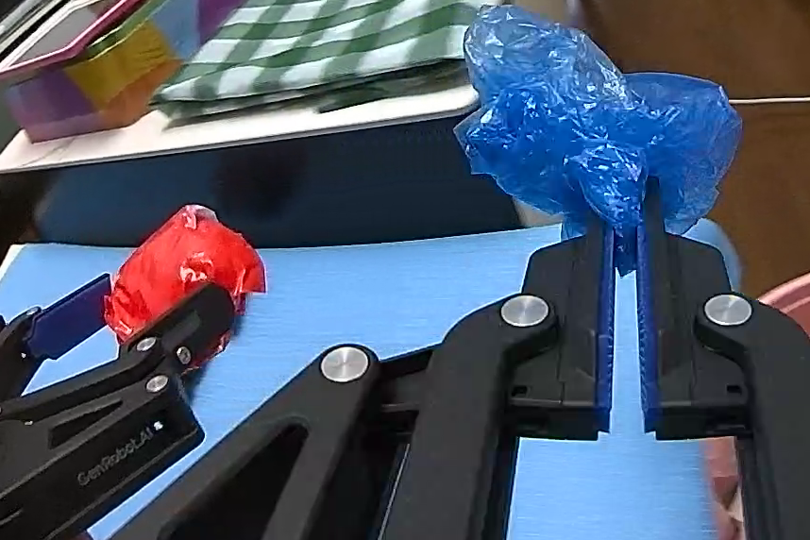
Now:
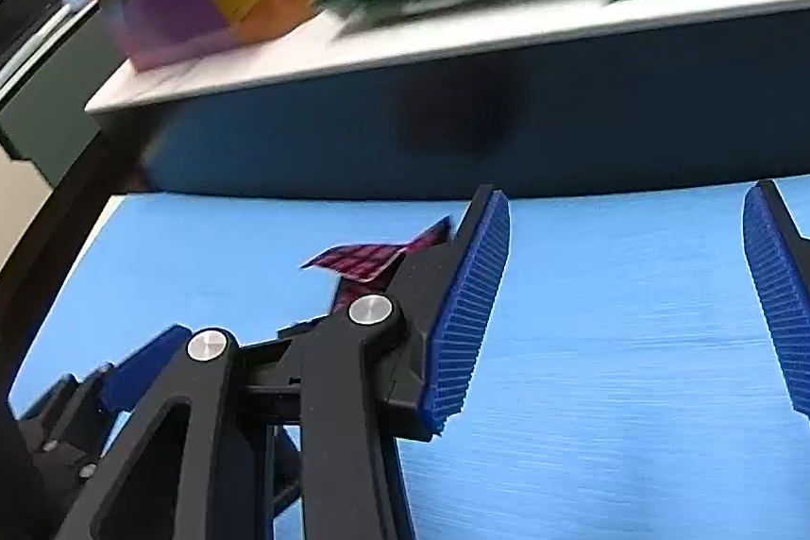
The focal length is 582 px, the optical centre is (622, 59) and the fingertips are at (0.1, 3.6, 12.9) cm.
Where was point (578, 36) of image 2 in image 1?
[299, 136]
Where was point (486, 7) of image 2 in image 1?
[253, 112]
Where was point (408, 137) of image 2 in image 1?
[213, 201]
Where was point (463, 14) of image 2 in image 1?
[239, 116]
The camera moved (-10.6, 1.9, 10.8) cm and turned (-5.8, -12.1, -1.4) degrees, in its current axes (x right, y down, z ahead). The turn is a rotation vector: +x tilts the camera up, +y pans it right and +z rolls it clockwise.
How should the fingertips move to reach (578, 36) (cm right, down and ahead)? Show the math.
Match in image 1: (299, 136)
Lens distortion: too large to triangulate
Depth by eye ≈ 23.3 cm
Right of the camera = (x − centre x) × depth ÷ focal length = (578 − 622) × 23.3 ÷ 582 = -1.8 cm
Down from the camera = (y − centre y) × depth ÷ focal length = (36 − 59) × 23.3 ÷ 582 = -0.9 cm
Offset = (right, down, depth) − fingertips = (-1.8, -0.9, 23.3) − (0.1, 3.6, 12.9) = (-1.9, -4.5, 10.4) cm
Between the fingers? no
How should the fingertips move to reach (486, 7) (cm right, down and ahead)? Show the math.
Match in image 1: (253, 112)
Lens distortion: too large to triangulate
Depth by eye ≈ 26.1 cm
Right of the camera = (x − centre x) × depth ÷ focal length = (486 − 622) × 26.1 ÷ 582 = -6.1 cm
Down from the camera = (y − centre y) × depth ÷ focal length = (7 − 59) × 26.1 ÷ 582 = -2.3 cm
Offset = (right, down, depth) − fingertips = (-6.1, -2.3, 26.1) − (0.1, 3.6, 12.9) = (-6.2, -5.9, 13.2) cm
Between the fingers? no
